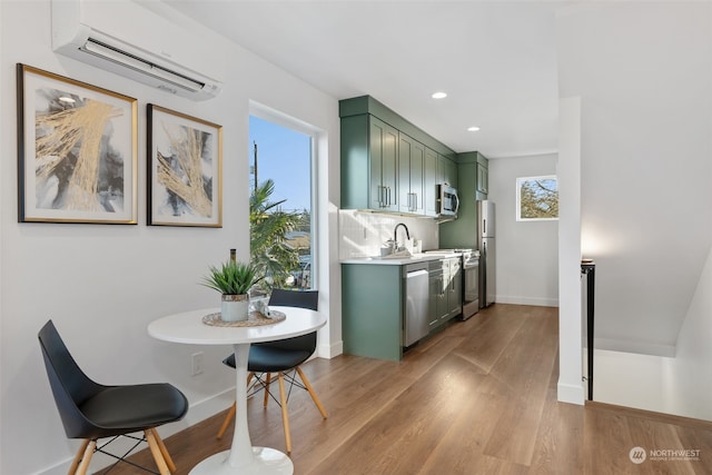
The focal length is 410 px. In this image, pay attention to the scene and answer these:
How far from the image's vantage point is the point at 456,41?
2877 mm

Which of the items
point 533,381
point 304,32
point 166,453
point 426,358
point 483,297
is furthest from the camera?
point 483,297

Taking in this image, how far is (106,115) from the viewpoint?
2.13 m

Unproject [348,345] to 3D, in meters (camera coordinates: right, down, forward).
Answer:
(-0.07, 1.09, 4.11)

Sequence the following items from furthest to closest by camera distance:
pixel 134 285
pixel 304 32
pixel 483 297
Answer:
pixel 483 297, pixel 304 32, pixel 134 285

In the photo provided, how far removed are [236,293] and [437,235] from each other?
540 cm

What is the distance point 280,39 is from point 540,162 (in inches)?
215

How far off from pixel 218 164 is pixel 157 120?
0.49 m

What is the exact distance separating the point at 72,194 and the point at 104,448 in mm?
1308

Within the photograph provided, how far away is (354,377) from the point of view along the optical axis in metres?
3.41

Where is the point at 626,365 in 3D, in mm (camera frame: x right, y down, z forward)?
(2838, 1340, 4254)

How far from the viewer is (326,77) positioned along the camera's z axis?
11.6 feet

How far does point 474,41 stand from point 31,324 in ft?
10.2

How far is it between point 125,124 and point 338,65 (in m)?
1.73

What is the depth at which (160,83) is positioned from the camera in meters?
2.32

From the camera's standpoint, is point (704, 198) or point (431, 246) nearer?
point (704, 198)

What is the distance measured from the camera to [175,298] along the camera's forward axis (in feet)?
8.20

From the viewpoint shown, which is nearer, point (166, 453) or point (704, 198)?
point (166, 453)

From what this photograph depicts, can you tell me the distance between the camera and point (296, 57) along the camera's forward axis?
3.15m

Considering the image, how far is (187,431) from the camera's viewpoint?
2486 mm

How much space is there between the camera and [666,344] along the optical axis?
13.4 ft

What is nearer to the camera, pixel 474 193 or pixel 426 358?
pixel 426 358

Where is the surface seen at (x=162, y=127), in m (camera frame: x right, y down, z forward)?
(-1.15, -0.66, 2.42)
